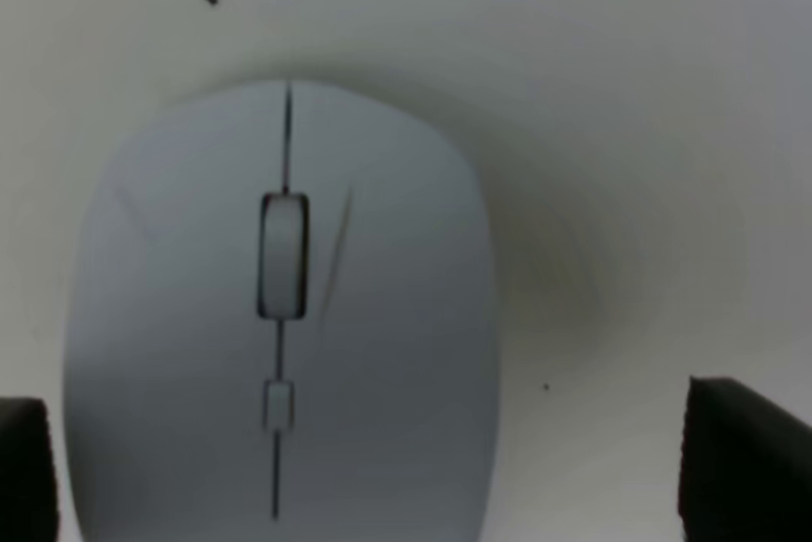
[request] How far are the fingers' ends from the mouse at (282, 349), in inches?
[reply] 0.6 inches
